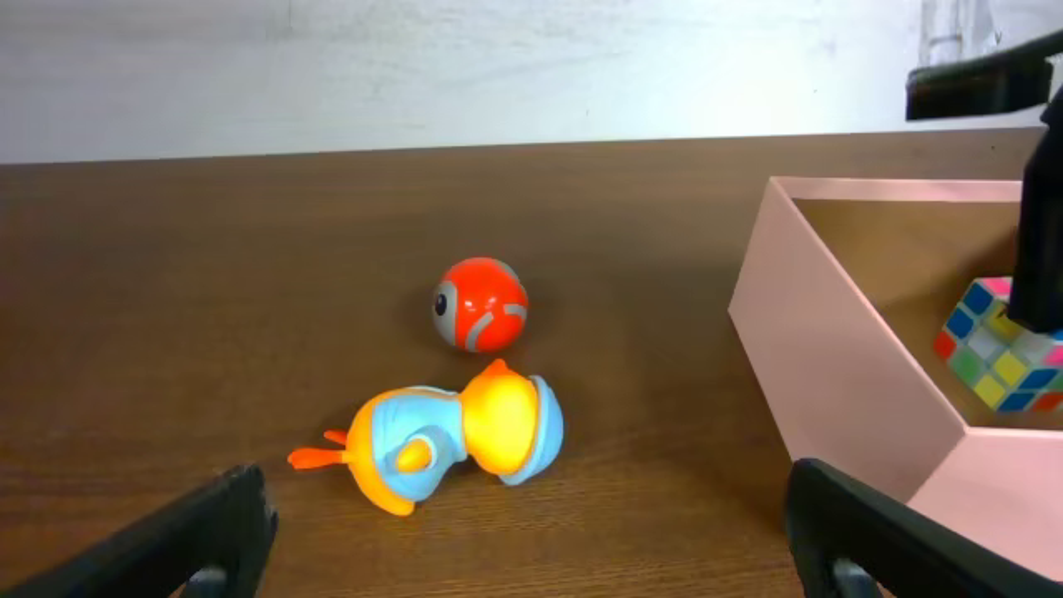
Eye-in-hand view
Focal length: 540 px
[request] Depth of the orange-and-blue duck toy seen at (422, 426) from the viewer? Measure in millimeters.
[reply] Approximately 237 mm
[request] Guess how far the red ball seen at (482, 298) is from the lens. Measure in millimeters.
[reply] Approximately 311 mm
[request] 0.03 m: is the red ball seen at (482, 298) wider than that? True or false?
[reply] True
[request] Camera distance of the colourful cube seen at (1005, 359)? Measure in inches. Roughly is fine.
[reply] Approximately 12 in
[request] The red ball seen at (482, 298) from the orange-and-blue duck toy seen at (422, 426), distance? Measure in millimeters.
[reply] Approximately 95 mm
